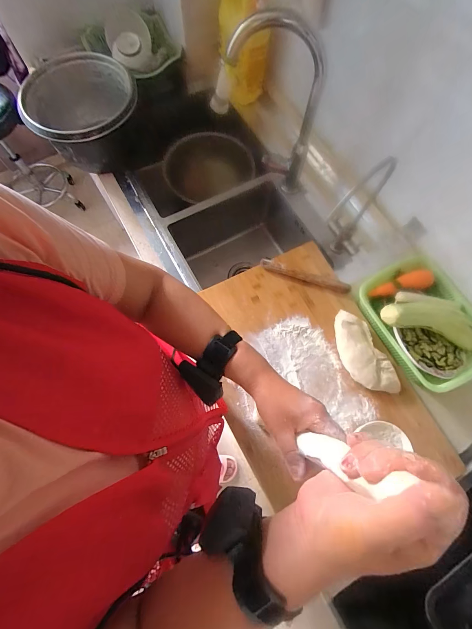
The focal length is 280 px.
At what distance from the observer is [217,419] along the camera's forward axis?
54.6 cm

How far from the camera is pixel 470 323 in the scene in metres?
0.579

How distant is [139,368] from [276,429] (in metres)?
0.178

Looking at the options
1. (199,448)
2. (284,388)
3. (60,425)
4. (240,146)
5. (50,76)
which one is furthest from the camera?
(240,146)

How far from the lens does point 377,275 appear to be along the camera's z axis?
66.9 centimetres

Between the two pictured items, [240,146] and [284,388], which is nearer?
[284,388]

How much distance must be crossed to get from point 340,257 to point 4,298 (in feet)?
2.257

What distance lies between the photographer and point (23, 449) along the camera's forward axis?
18.3 centimetres

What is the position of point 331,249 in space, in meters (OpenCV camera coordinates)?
(0.250, -0.169, 0.731)

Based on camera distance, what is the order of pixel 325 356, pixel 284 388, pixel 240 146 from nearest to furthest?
1. pixel 284 388
2. pixel 325 356
3. pixel 240 146

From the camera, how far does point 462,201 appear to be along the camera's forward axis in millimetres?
576

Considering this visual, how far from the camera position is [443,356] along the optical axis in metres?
0.613

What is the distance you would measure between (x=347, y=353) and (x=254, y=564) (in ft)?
1.480

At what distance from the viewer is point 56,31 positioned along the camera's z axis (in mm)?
898

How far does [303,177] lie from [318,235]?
164mm

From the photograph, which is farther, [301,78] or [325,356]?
[301,78]

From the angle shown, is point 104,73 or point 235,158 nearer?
point 104,73

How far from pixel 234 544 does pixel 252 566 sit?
0.80 inches

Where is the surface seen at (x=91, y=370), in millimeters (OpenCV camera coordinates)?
(-130, 51, 253)

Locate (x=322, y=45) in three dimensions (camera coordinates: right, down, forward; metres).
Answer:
(0.201, -0.626, 0.653)

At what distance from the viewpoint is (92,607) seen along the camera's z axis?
20.4 cm

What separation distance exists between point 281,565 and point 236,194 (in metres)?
0.774

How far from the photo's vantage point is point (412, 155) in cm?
58.6
